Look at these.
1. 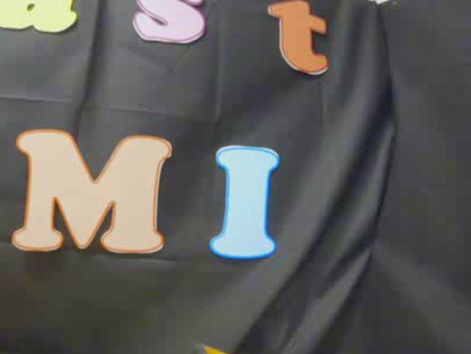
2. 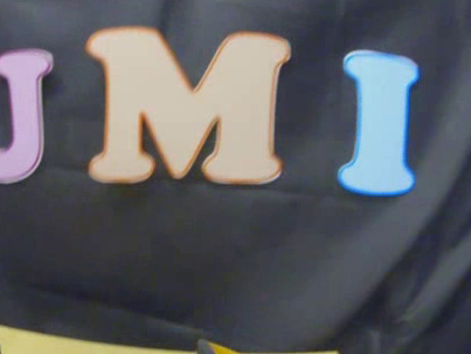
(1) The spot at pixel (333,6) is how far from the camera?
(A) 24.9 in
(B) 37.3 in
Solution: A
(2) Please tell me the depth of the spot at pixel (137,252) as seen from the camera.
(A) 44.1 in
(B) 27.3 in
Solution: B
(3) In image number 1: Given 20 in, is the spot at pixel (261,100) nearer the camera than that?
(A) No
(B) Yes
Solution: A
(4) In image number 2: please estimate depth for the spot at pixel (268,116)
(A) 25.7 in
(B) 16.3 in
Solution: A
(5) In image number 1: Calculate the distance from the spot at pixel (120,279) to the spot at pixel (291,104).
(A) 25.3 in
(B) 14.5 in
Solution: A
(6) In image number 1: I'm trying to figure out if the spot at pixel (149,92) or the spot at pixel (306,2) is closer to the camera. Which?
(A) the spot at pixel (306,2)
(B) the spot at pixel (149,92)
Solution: B
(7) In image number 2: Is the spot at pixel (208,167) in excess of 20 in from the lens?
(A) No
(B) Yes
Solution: B
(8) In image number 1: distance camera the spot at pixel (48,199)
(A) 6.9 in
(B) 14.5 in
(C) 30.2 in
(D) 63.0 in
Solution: C
